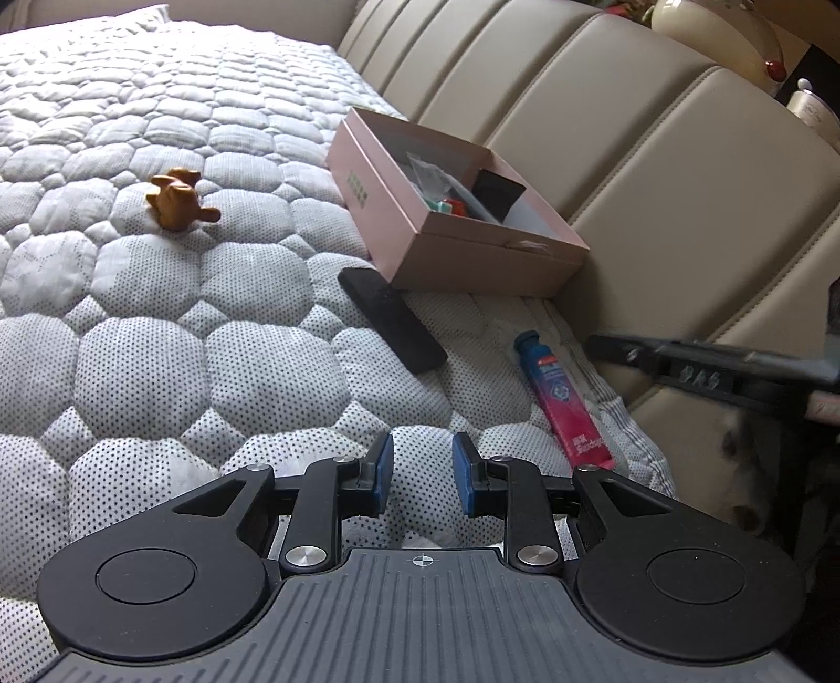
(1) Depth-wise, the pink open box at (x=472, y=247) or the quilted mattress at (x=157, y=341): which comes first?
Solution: The quilted mattress is closest.
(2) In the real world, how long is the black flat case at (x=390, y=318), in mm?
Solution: Approximately 87 millimeters.
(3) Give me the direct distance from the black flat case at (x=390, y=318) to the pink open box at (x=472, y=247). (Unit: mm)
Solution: Looks like 83 millimeters.
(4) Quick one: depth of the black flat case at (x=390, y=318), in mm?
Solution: The camera is 252 millimeters from the black flat case at (x=390, y=318).
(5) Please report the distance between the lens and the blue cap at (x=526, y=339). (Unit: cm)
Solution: About 30.2 centimeters from the camera.
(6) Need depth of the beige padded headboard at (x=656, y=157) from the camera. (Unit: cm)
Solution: About 29.8 centimeters.
